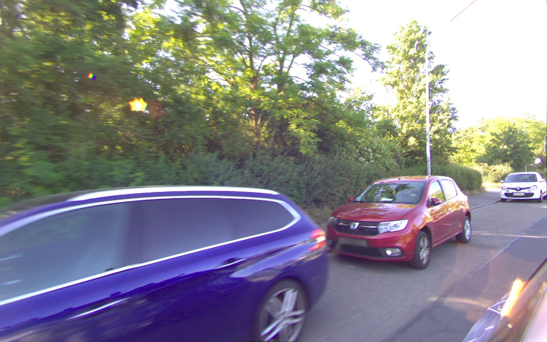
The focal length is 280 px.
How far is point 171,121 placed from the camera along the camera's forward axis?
6019mm

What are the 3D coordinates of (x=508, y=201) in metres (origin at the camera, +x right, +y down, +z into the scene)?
(12.33, 1.67, 14.63)

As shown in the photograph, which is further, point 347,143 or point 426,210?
point 347,143

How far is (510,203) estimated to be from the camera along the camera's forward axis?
44.9ft

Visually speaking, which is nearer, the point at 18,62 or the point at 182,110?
the point at 18,62

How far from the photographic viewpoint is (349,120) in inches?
342

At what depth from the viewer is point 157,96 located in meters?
6.48

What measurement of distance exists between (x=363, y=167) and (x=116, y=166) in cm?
786

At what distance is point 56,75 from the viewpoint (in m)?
4.37

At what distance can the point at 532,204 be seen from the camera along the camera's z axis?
12812 mm

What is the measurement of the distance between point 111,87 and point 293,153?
6.24m

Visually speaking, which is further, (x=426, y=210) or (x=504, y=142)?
(x=504, y=142)

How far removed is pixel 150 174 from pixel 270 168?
306 centimetres

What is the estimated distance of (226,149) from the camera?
24.9ft

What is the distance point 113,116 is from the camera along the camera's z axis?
17.5 feet

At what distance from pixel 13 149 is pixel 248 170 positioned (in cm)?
454

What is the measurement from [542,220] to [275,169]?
332 inches

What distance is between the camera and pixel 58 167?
14.9ft

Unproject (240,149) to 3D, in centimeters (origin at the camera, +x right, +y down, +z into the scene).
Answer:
(-78, -46, 752)

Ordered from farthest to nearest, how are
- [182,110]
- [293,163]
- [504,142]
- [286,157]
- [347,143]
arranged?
[504,142] > [347,143] > [286,157] > [293,163] > [182,110]

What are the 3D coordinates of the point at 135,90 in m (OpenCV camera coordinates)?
(-2.69, -1.49, 5.67)

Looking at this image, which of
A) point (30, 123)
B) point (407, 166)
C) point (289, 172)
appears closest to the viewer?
point (30, 123)

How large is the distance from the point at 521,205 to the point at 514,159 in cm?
2152
